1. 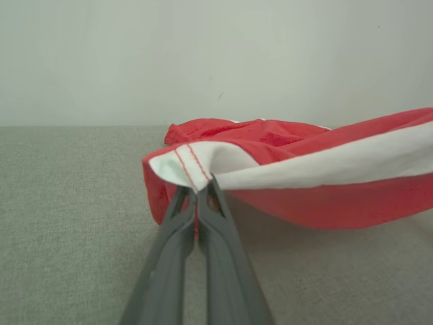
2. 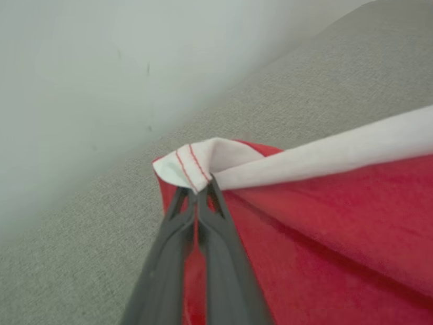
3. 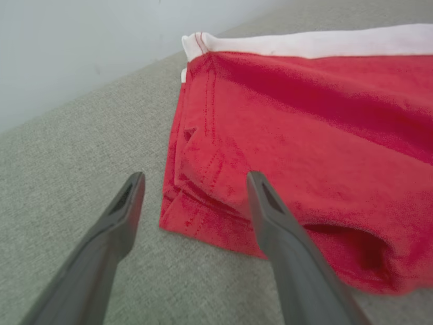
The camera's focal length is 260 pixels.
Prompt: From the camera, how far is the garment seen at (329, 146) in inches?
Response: 5.4

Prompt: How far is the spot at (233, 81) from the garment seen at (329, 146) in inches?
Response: 2.9

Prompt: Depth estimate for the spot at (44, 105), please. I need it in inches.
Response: 12.4

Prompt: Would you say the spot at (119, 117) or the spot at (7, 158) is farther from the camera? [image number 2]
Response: spot at (119, 117)

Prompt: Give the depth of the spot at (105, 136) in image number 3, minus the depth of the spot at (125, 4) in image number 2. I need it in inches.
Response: -4.3

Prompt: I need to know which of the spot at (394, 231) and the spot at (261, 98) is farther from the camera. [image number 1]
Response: spot at (261, 98)

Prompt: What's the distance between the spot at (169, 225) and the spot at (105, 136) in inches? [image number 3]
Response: 3.3

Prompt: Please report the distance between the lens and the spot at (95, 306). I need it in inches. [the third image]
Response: 2.4

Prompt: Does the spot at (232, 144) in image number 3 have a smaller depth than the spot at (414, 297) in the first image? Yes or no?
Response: yes

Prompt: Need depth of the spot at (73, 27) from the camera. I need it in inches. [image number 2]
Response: 9.9

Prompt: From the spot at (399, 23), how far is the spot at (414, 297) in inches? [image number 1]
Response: 28.2

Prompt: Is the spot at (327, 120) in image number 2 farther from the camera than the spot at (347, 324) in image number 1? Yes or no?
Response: yes

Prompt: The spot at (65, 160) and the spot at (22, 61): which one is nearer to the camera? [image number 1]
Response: spot at (65, 160)

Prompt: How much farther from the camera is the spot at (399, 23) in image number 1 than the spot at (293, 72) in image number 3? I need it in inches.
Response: 20.3

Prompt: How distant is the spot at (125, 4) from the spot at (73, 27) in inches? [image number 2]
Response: 2.6

